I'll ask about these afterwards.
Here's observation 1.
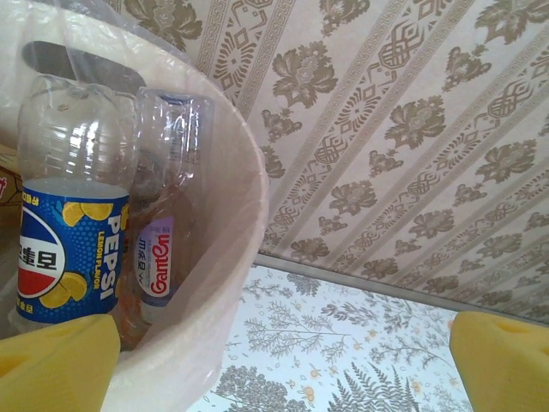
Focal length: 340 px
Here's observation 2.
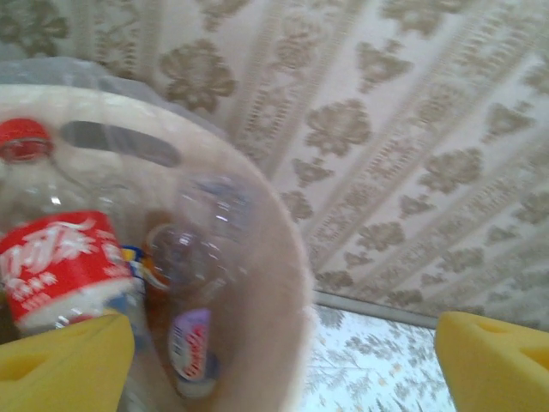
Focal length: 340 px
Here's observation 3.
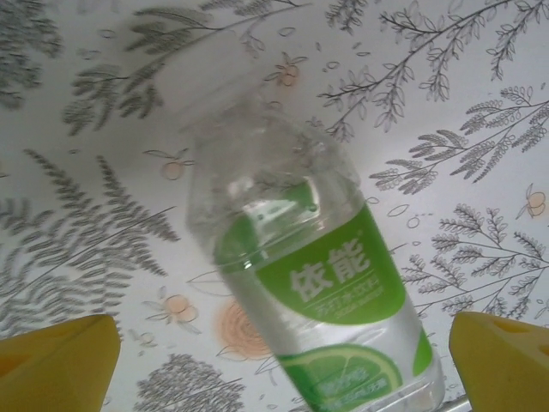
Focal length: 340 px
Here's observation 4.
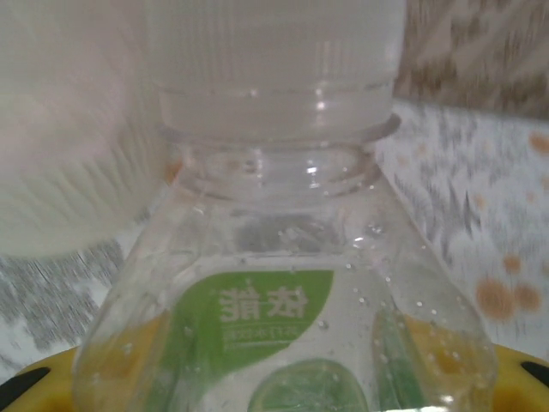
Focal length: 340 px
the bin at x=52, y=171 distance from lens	215 millimeters
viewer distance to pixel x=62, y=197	247 millimeters
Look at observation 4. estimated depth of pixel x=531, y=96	498 millimeters
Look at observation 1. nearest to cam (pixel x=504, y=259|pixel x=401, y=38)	pixel x=401, y=38
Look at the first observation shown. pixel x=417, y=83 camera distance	341 millimeters
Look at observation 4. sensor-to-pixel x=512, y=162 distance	454 millimeters
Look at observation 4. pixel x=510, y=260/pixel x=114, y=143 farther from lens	pixel x=510, y=260
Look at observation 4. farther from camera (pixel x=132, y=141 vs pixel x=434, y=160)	pixel x=434, y=160
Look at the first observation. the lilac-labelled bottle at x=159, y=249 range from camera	234 millimeters
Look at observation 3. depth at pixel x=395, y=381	122 millimeters
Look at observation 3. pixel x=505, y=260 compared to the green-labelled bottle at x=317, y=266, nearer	the green-labelled bottle at x=317, y=266
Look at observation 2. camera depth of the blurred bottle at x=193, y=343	238 millimeters
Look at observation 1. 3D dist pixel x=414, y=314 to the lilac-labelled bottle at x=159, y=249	514 millimeters
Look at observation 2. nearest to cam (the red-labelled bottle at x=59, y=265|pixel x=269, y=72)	the red-labelled bottle at x=59, y=265
